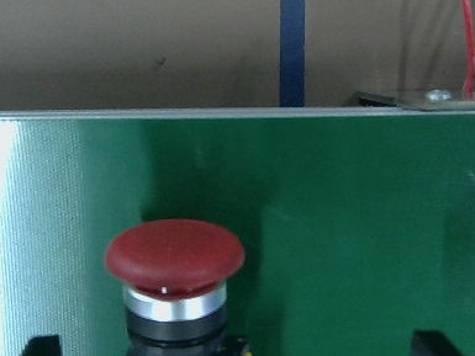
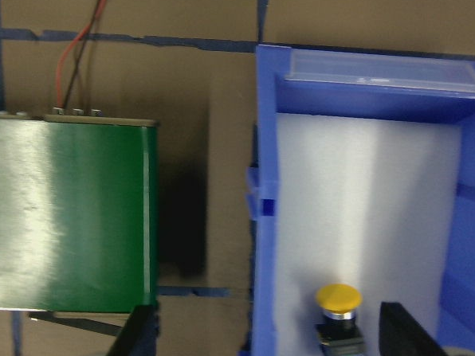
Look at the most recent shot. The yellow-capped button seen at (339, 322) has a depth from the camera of 31.9 cm.
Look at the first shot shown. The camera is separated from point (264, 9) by 23.6 cm.
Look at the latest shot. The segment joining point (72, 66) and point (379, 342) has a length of 32.6 cm.
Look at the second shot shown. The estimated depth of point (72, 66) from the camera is 33.6 cm.
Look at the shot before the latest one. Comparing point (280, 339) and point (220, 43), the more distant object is point (220, 43).
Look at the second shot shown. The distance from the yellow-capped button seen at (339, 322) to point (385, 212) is 10.5 cm.
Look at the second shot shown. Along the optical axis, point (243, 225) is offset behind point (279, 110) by 5.0 cm.
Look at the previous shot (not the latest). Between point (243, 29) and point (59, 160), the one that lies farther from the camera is point (243, 29).
